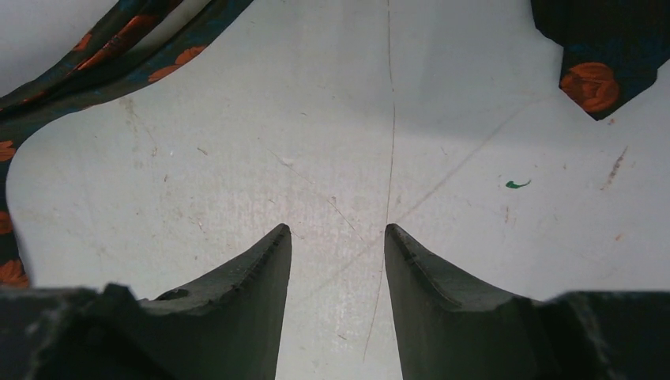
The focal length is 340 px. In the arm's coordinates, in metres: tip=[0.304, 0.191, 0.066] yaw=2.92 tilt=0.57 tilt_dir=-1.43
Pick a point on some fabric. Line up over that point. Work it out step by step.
Fabric: at (610, 33)
Where the gripper would land: (359, 185)
Error right in the picture ≈ 0.107 m
Error up in the picture ≈ 0.079 m
Picture right, in the arm's axes = (cos(yaw), sin(yaw)) = (cos(2.92), sin(2.92)) = (-0.976, 0.220)
Picture up, in the arm's axes = (-sin(yaw), cos(yaw)) = (-0.220, -0.976)
Move = error right · picture right + error up · picture up = 0.107 · (-0.976, 0.220) + 0.079 · (-0.220, -0.976) = (-0.122, -0.054) m
Goal = tip + move = (0.304, 0.191) + (-0.122, -0.054) = (0.182, 0.137) m
Distance to move = √((-0.122)² + (-0.054)²) = 0.133 m
Already lined up (within 0.02 m)? 0.133 ≥ 0.02, so no
